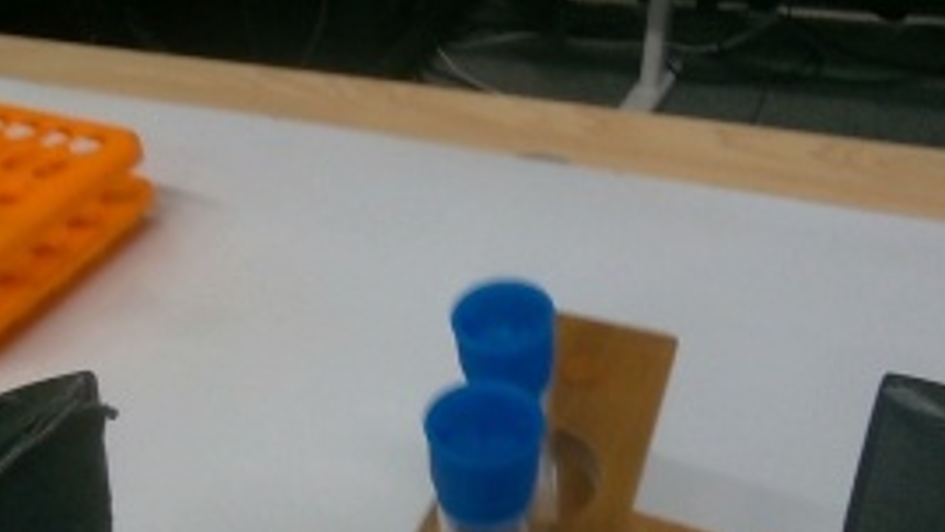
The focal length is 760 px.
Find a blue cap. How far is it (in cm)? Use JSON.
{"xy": [484, 418], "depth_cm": 10.5}
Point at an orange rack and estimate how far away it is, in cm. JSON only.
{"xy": [29, 194], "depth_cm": 32.1}
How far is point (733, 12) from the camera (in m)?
1.90
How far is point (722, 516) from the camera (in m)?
0.23
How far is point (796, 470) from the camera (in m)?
0.24
